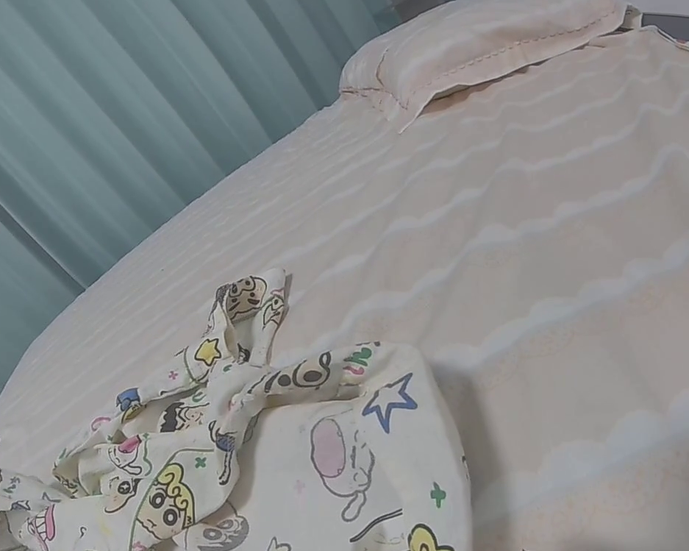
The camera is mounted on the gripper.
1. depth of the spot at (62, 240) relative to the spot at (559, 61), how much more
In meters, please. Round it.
0.91
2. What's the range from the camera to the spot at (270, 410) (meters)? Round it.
0.19
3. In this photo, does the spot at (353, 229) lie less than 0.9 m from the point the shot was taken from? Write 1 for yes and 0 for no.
1
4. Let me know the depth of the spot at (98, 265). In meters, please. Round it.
1.49
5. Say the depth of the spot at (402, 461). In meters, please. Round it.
0.13
